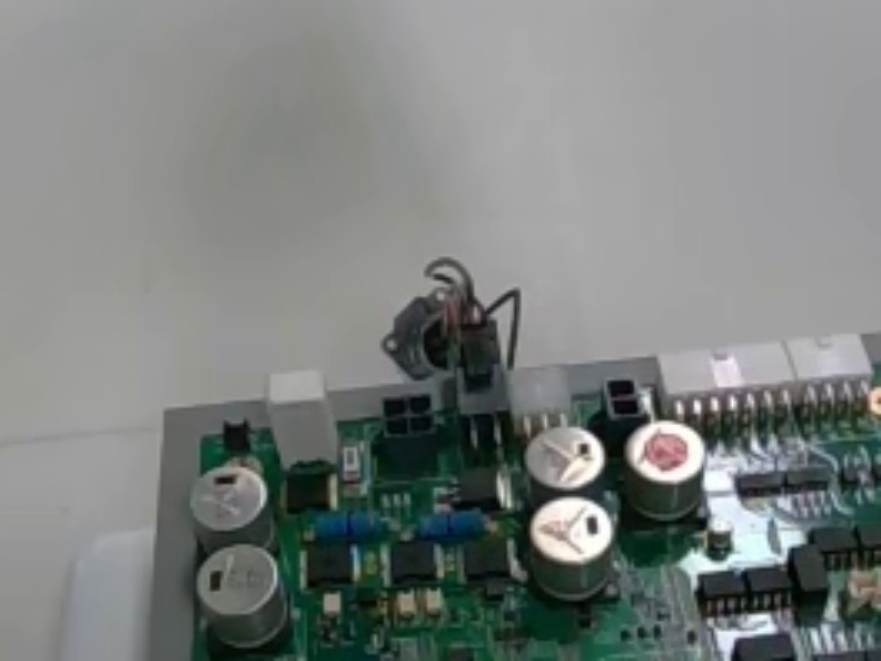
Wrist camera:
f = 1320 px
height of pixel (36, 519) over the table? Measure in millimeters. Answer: 0 mm.
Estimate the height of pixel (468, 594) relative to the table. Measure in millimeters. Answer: 141 mm.
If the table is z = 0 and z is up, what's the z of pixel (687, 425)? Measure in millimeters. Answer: 147 mm.
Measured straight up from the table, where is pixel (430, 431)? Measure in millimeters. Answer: 155 mm.
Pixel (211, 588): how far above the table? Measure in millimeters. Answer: 156 mm.
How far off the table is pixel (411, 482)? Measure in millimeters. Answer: 143 mm.
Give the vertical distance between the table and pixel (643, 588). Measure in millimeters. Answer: 141 mm.
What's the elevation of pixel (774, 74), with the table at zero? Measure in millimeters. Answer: 0 mm.
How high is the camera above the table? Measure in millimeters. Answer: 386 mm.
